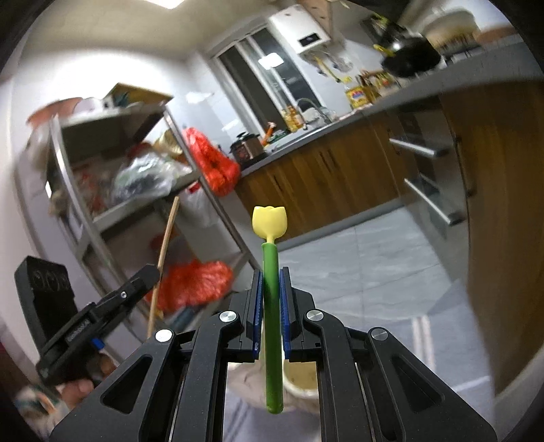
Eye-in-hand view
Give me the range from the camera to pixel (357, 173).
Answer:
1397 mm or so.
Give me the range from the camera to pixel (342, 264).
Answer:
1267 mm or so.
Give me the range from the camera to pixel (155, 338).
Answer:
65 mm or so.
Give me the range from the camera to pixel (249, 328).
Answer:
77 mm or so.
Give me the range from the camera to pixel (298, 330).
Answer:
75 mm or so.
Give me the range from the camera to pixel (120, 217).
Answer:
485 mm or so.
What's the range from the camera to pixel (271, 183)?
Answer:
1610 mm, roughly.
